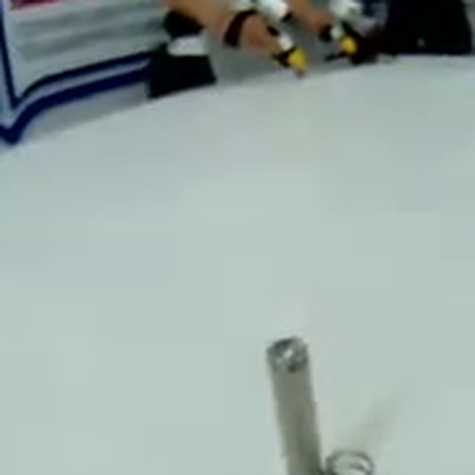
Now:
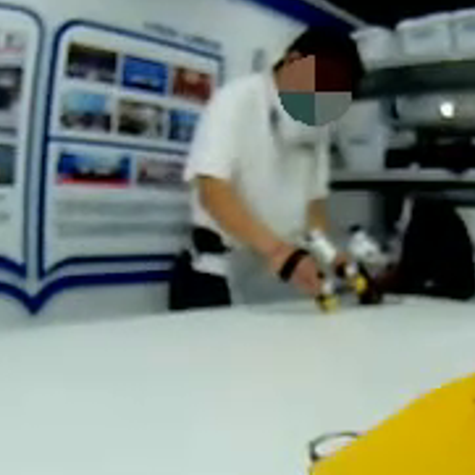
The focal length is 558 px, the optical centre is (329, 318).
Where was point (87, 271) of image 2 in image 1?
[62, 88]
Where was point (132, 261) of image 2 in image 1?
[107, 67]
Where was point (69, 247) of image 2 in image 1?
[38, 69]
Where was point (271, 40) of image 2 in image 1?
out of view
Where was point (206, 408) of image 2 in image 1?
[202, 180]
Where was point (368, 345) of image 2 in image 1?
[371, 99]
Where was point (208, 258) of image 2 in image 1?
[184, 42]
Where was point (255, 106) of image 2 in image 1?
out of view
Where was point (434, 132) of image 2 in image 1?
out of view
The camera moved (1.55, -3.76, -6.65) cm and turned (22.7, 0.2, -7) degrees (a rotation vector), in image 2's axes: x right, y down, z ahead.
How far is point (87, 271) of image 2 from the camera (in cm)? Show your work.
In image 1: (62, 88)
Lens distortion: too large to triangulate
Estimated depth ≈ 227.1 cm
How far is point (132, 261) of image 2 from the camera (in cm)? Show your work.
In image 1: (107, 67)
Lens distortion: too large to triangulate
Estimated depth ≈ 245.9 cm
